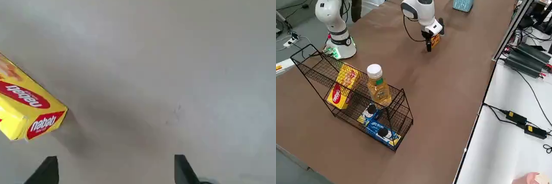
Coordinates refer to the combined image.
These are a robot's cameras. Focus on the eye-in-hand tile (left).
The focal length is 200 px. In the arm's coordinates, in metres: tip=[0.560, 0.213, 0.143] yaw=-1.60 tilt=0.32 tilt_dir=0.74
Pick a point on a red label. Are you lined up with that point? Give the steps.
Red label: at (14, 90)
Going straight down, the gripper lands at: (145, 135)
Error right in the picture ≈ -0.180 m
Error up in the picture ≈ 0.067 m
Picture right, in the arm's axes = (cos(yaw), sin(yaw)) = (cos(-1.60), sin(-1.60)) = (-0.029, -1.000)
Picture up, in the arm's axes = (-sin(yaw), cos(yaw)) = (1.000, -0.029)
Move = error right * picture right + error up * picture up = -0.180 * (-0.029, -1.000) + 0.067 * (1.000, -0.029) = (0.072, 0.178) m
New position = tip + move = (0.560, 0.213) + (0.072, 0.178) = (0.632, 0.391) m
Length of the move = sqrt(0.072^2 + 0.178^2) = 0.192 m
Lined up (within 0.02 m)? 0.192 >= 0.02, so no
